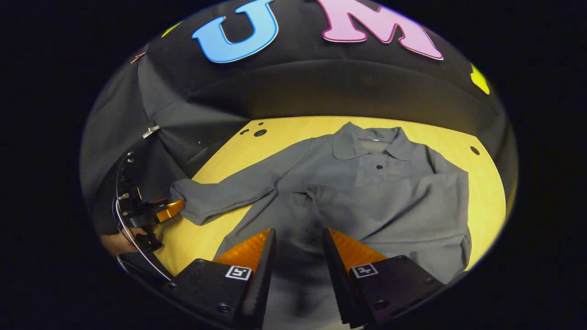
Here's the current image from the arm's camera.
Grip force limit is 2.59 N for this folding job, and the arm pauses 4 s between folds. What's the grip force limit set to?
The grip force limit is 2.59 N.

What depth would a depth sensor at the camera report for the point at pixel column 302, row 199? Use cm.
27.7 cm

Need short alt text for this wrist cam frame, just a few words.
Grey shirt laid out before robot gripper

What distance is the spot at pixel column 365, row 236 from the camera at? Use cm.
17.9 cm

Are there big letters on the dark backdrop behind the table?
Yes, there are large colored letters on it.

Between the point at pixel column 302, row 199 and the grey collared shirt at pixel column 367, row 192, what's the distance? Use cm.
12.5 cm

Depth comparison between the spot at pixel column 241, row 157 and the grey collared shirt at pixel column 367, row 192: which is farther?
the spot at pixel column 241, row 157

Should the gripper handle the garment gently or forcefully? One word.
Gently

